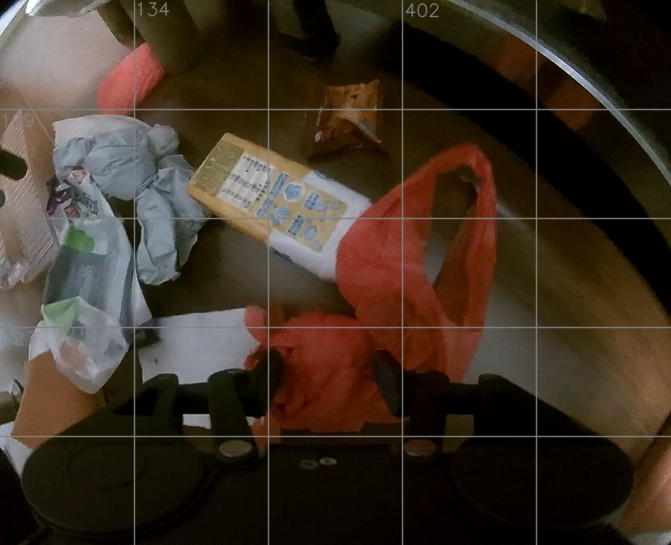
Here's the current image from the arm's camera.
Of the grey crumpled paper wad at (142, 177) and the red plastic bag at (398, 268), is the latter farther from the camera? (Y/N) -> N
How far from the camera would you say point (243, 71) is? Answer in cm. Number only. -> 21.8
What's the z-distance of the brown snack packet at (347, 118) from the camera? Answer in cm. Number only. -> 18.9
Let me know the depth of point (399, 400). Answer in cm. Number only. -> 8.9
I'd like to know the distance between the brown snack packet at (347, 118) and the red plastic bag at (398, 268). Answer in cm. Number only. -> 11.9
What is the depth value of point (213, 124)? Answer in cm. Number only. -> 22.0
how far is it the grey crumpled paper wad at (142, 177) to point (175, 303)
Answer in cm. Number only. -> 9.9
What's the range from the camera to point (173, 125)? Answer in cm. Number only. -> 22.7
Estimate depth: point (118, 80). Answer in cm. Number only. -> 23.0
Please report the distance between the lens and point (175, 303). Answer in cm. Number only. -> 22.0
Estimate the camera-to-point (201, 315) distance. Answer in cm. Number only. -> 21.6
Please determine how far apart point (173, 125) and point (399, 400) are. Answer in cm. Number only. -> 27.6
